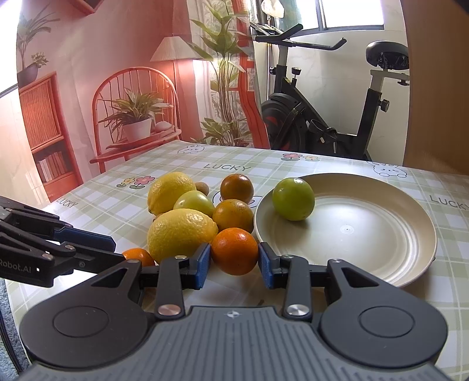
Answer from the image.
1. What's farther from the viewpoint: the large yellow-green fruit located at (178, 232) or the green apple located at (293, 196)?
the green apple
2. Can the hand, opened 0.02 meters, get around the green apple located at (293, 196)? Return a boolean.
false
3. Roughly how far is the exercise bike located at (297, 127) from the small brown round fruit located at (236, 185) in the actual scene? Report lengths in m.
roughly 0.991 meters
